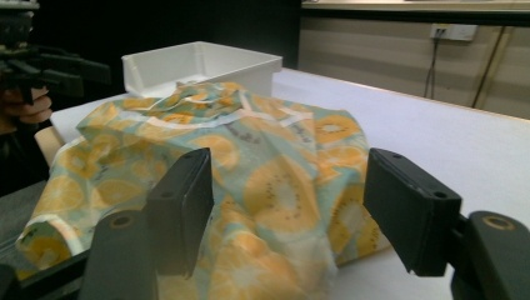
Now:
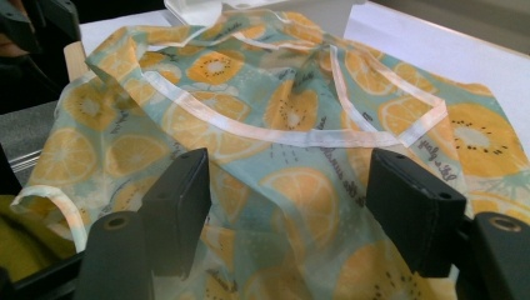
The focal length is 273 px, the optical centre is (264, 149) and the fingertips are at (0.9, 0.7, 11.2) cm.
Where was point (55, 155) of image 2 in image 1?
[52, 194]
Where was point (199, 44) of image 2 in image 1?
[161, 110]
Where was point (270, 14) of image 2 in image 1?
[211, 86]
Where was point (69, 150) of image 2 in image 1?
[63, 190]
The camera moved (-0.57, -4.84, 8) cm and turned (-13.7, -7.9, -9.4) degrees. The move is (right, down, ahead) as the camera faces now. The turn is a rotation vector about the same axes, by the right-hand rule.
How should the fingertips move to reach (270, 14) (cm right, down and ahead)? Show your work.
Same point in image 1: (211, 86)
Lens distortion: small
Corrected for the turn = (211, 86) rotated by (13.7, 7.9, 9.4) degrees = (264, 8)
Parallax in x = 264 - 270 = -6 px, too small to triangulate
Estimated depth ≈ 24.2 cm
Right of the camera = (x - centre x) · depth / focal length = (270 - 264) · 24.2 / 273 = 0.5 cm
Down from the camera = (y - centre y) · depth / focal length = (14 - 149) · 24.2 / 273 = -12.0 cm
Offset = (right, down, depth) - fingertips = (0.5, -12.0, 24.2) - (0.9, 0.7, 11.2) = (-0.4, -12.7, 13.0) cm
Would the fingertips close on that exact spot? no
